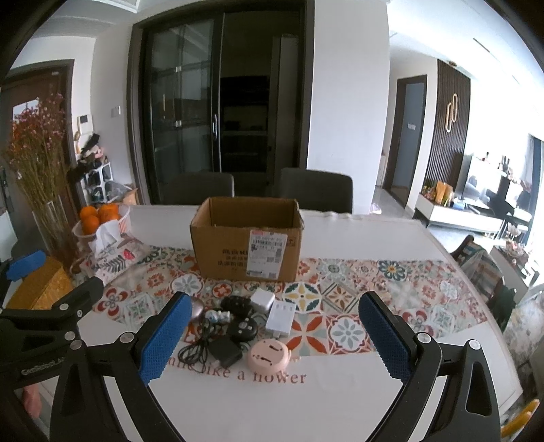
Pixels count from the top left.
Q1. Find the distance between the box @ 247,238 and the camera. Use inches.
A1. about 16.9 in

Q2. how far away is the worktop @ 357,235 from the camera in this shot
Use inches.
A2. about 27.9 in

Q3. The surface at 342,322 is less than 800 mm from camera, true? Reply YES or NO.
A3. YES

